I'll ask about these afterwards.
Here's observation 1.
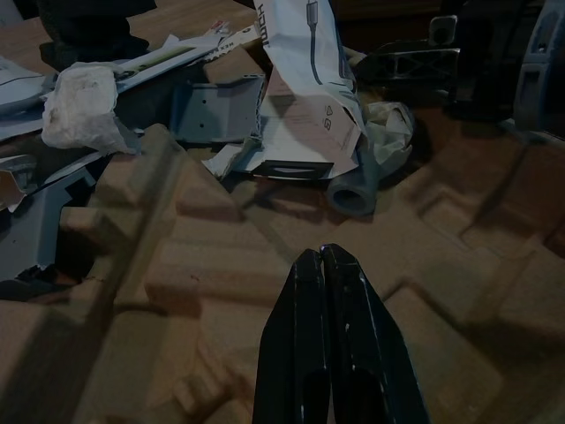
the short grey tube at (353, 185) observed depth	21 cm
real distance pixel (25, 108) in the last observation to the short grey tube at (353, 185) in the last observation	23 cm
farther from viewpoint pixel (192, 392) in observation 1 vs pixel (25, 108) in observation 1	pixel (25, 108) in observation 1
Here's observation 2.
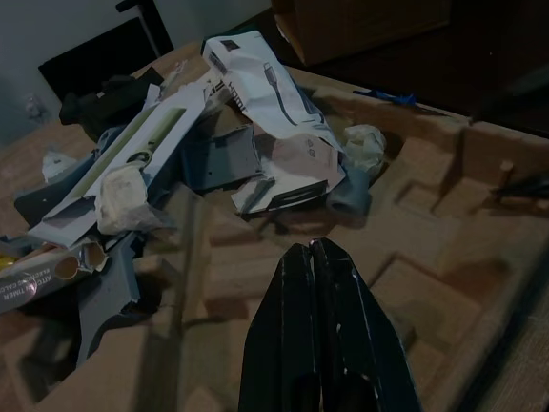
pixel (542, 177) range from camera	23 cm
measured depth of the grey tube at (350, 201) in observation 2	28 cm
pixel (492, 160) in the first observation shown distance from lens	23 cm
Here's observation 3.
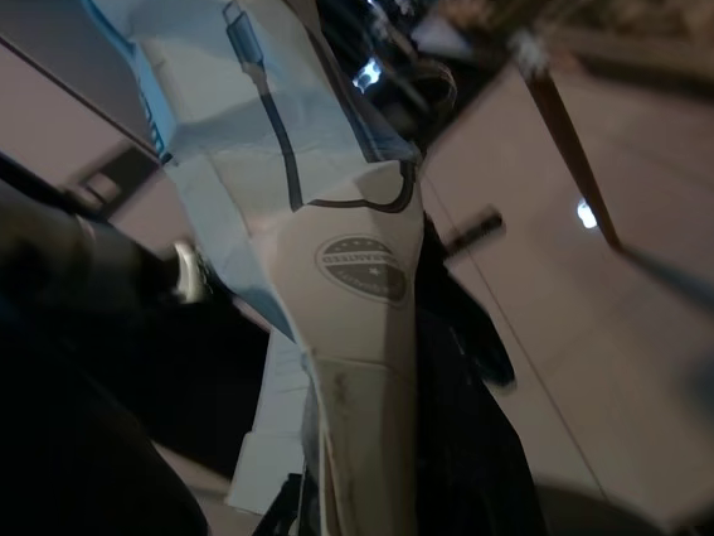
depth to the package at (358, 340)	7 cm
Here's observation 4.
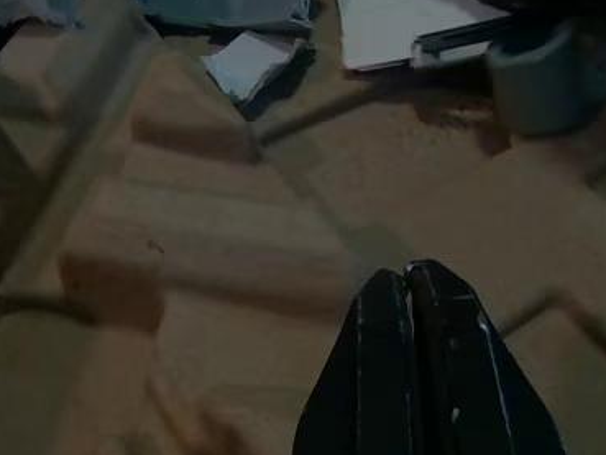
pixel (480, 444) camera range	7 cm
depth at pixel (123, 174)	19 cm
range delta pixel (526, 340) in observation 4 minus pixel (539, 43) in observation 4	-3 cm
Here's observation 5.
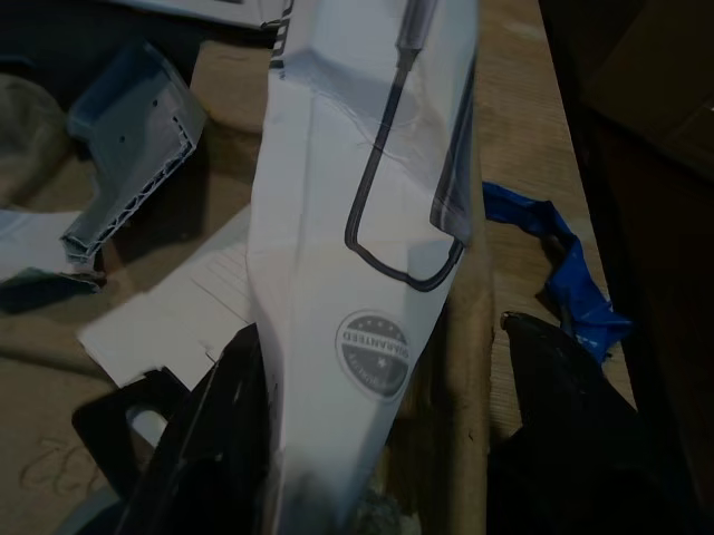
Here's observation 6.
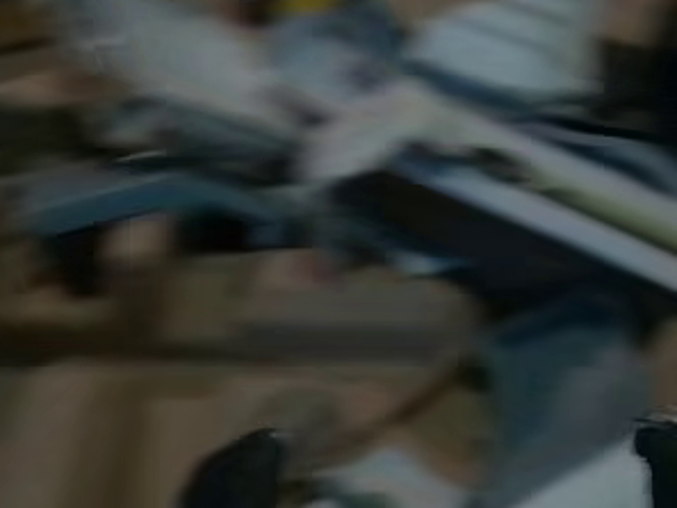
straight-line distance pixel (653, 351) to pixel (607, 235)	4 cm
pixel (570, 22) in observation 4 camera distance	21 cm
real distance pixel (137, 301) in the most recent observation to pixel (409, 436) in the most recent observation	9 cm
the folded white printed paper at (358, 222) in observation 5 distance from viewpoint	9 cm
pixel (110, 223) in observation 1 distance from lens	18 cm
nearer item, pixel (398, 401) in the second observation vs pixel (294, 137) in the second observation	pixel (398, 401) in the second observation
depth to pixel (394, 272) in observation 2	26 cm
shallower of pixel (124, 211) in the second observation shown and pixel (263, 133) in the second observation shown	pixel (124, 211) in the second observation shown
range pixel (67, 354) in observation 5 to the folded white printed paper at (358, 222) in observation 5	9 cm
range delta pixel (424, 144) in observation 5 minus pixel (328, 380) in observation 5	3 cm
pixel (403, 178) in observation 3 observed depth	10 cm
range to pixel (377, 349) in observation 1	7 cm
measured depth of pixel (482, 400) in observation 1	15 cm
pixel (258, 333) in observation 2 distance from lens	7 cm
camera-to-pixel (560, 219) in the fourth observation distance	20 cm
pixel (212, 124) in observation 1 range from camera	27 cm
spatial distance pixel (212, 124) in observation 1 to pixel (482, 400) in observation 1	23 cm
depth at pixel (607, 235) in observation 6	26 cm
